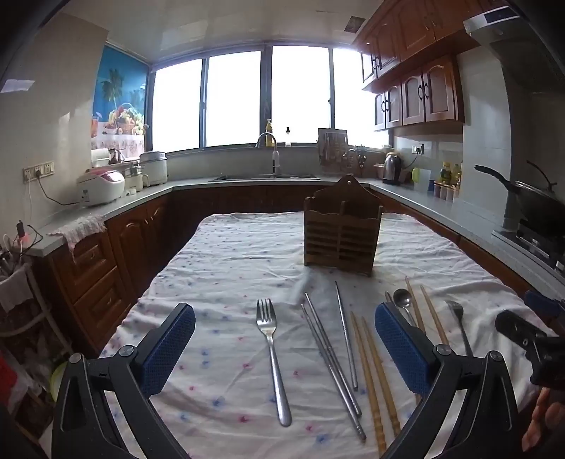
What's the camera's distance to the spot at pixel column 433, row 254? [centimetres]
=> 48.0 cm
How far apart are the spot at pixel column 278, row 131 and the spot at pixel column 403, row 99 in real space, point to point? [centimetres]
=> 119.1 cm
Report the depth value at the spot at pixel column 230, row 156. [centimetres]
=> 192.3 cm
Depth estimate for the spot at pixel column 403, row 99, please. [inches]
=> 46.1 in
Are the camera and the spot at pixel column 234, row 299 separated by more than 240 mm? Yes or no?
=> yes
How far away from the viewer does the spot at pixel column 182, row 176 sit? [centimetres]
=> 198.1 cm
